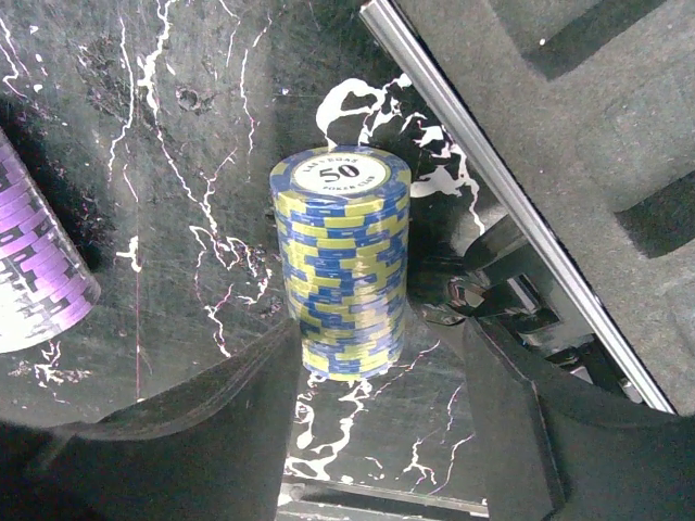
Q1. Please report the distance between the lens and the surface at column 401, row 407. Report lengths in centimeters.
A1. 22.5 centimeters, roughly.

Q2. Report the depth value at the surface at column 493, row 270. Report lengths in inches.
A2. It's 4.5 inches away.

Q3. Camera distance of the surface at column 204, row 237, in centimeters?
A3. 17.6 centimeters or so.

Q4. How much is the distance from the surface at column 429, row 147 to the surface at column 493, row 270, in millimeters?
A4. The distance is about 53 millimeters.

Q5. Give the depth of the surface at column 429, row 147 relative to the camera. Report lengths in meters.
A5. About 0.149 meters.

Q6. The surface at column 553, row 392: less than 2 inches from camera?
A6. no

